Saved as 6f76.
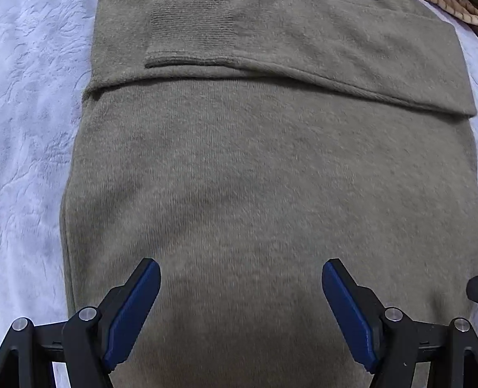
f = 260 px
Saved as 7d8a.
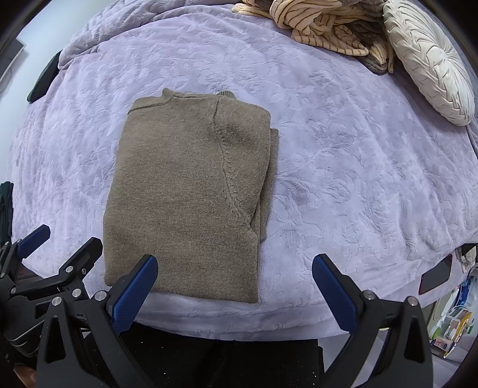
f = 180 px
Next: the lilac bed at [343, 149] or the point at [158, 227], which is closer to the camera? point at [158, 227]
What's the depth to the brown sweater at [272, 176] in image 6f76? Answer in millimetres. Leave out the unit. 189
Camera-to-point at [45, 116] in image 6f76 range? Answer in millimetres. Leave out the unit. 191
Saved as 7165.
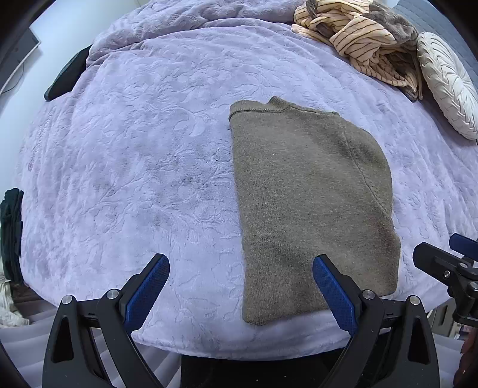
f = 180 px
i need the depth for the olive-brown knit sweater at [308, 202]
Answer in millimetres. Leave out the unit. 188
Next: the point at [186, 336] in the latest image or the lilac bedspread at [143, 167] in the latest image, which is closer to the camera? point at [186, 336] in the latest image
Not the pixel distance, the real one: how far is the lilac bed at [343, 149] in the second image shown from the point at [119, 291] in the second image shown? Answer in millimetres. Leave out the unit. 310
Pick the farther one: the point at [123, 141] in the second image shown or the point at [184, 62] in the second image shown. point at [184, 62] in the second image shown
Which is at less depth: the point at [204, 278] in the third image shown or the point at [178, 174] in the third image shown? point at [204, 278] in the third image shown
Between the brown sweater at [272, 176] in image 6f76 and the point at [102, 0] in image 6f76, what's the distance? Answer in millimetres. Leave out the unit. 274
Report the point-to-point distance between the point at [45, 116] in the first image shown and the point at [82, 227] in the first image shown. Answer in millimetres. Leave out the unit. 120
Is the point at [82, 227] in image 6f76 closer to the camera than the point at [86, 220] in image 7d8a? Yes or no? Yes
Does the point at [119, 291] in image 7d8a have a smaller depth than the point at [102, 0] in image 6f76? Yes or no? Yes
